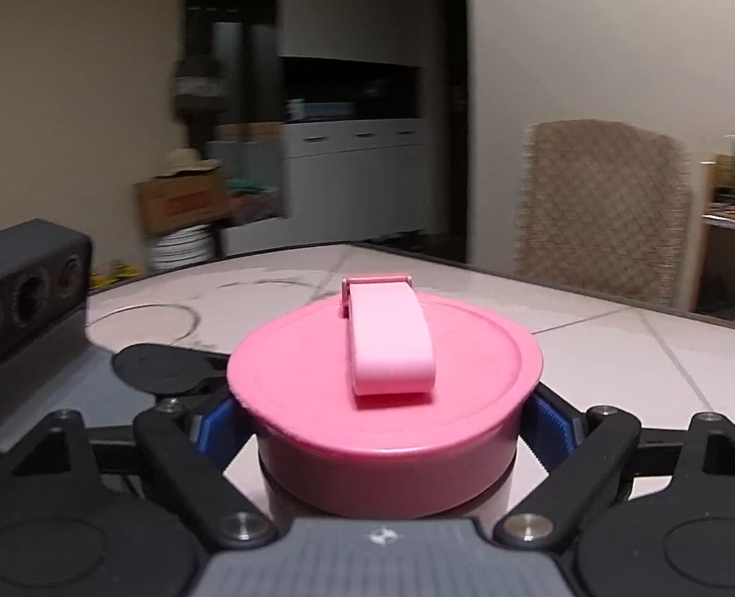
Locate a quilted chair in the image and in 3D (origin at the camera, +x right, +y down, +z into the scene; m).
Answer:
(598,209), at (0.549, -0.207, 1.051)

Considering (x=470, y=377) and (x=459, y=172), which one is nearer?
(x=470, y=377)

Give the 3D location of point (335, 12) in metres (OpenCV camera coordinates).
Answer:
(-0.187, -1.551, 2.318)

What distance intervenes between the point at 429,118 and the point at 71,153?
2221mm

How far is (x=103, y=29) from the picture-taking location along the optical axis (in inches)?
69.74

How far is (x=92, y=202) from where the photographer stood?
1.99 metres

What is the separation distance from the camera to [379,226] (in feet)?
9.71

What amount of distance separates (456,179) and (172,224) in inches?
75.26

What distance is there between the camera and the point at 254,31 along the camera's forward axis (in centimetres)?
223.6

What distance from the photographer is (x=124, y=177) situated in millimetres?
2076

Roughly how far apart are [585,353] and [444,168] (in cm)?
293.9

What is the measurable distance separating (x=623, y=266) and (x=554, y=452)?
1092mm

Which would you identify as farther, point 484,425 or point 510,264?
point 510,264

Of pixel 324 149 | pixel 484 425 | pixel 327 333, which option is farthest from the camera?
pixel 324 149

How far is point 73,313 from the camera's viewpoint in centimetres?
17.3

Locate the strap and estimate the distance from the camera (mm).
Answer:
(388, 340), 116 mm

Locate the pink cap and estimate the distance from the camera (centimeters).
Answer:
[381,386], 11.4 centimeters

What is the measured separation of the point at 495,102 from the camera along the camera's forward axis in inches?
51.95

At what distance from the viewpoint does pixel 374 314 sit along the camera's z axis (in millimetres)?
123

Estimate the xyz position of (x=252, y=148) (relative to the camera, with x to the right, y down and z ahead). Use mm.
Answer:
(-613, -789, 2446)
